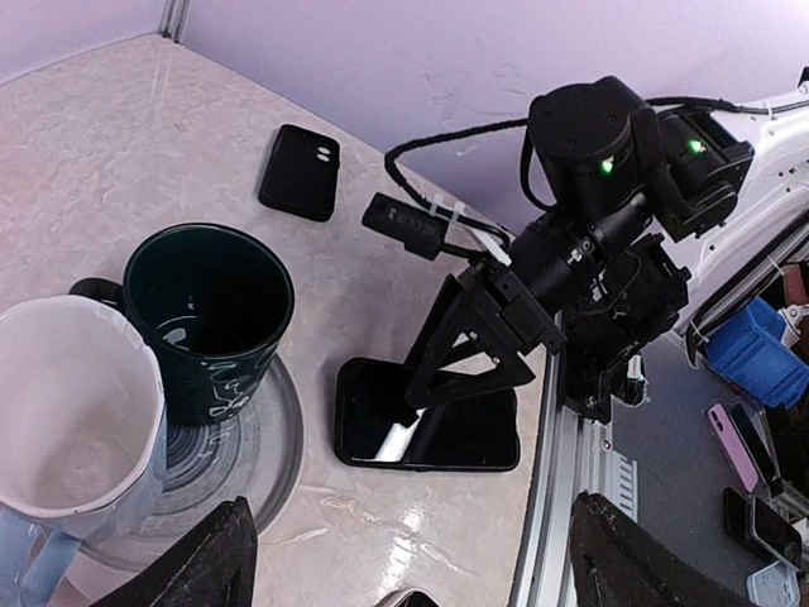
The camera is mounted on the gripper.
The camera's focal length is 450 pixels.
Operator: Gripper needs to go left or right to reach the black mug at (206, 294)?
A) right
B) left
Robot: B) left
